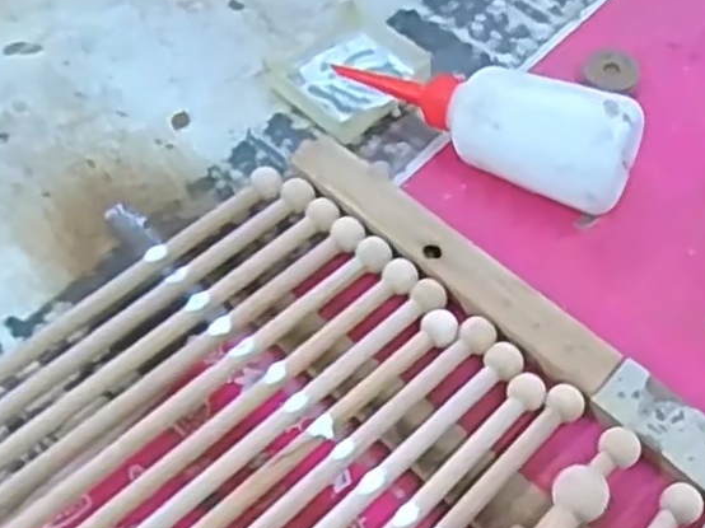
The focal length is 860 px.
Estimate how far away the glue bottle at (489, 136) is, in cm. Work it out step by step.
Opposite edges: (333, 64), (634, 163)
Physical size ~ 17.5 cm
Apparent size = sqrt((634 - 333)**2 + (163 - 64)**2) = 317 px
Depth = focal length * physical size / apparent size = 860 * 17.5 / 317 = 47.5 cm
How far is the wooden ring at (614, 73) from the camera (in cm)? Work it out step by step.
Opposite edges: (580, 70), (639, 70)
Physical size ~ 3.7 cm
Apparent size = 639 - 580 = 59 px
Depth = focal length * physical size / apparent size = 860 * 3.7 / 59 = 53.9 cm
